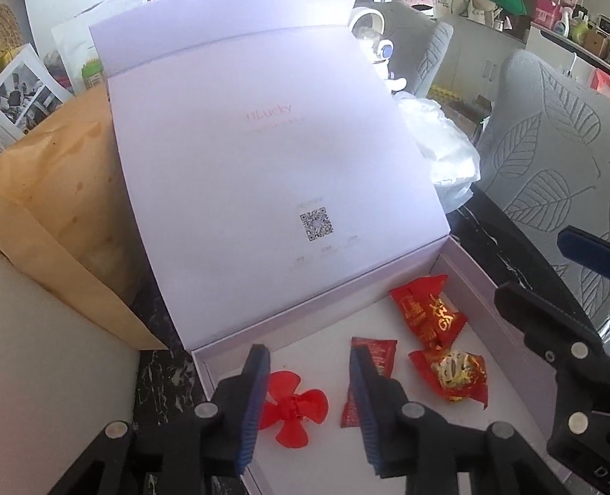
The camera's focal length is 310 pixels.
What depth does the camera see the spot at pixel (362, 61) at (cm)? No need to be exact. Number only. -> 24
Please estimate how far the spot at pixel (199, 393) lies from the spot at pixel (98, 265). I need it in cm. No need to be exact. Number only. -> 13
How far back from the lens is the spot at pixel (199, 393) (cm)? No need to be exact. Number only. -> 21
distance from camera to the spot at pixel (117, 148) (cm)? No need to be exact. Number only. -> 19
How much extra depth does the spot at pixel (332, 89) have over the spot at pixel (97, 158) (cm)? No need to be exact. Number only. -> 5
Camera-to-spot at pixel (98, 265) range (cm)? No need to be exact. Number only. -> 20
